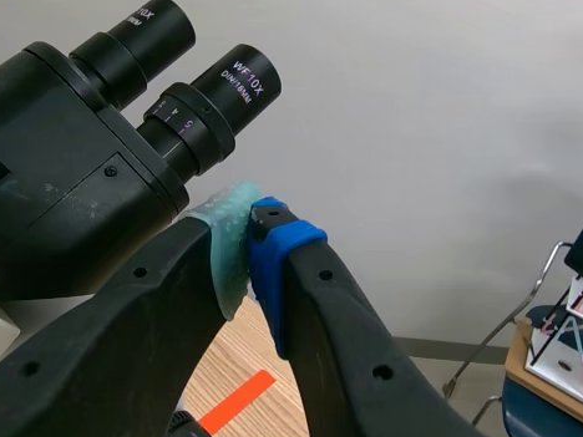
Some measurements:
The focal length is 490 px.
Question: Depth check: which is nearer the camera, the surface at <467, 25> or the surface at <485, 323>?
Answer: surface at <467, 25>

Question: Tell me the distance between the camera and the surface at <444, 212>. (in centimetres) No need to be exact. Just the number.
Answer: 127

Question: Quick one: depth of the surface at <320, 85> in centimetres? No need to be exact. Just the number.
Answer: 103

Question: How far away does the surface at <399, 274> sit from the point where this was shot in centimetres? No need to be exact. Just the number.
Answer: 140

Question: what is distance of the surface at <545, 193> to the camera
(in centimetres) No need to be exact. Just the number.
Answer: 124

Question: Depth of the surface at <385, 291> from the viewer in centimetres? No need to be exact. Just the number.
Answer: 144

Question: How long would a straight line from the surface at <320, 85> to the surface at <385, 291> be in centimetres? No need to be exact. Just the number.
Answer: 68

